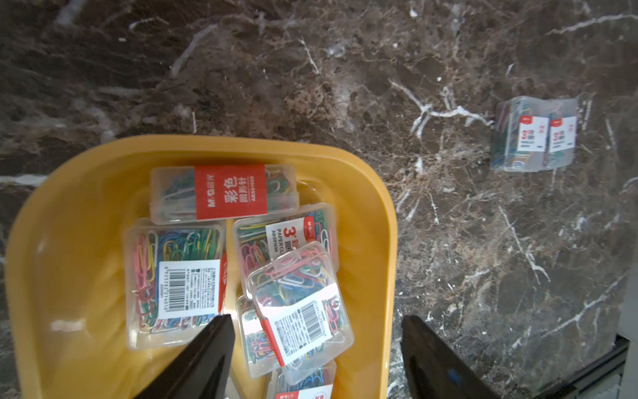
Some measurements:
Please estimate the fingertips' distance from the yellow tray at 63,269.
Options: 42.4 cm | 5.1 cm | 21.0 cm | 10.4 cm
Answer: 10.4 cm
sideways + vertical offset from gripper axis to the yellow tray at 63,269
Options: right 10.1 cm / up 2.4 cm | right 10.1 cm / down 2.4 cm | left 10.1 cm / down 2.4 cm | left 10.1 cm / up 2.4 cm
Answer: left 10.1 cm / up 2.4 cm
